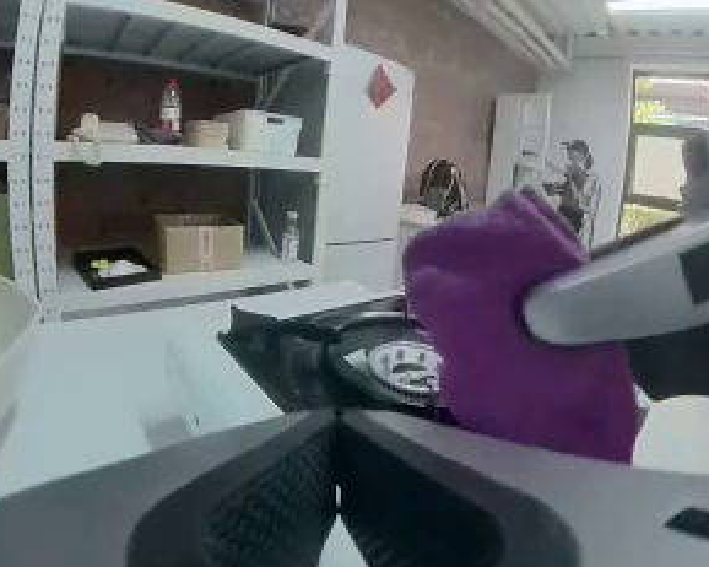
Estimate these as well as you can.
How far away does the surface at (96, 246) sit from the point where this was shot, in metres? 1.396 metres
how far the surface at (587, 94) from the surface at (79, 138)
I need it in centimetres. 482.2 centimetres
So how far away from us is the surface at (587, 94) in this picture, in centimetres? 361.9 centimetres
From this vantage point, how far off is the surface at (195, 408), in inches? 9.1 inches
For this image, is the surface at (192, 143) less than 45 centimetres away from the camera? no
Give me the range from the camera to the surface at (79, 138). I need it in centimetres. 78.2 centimetres
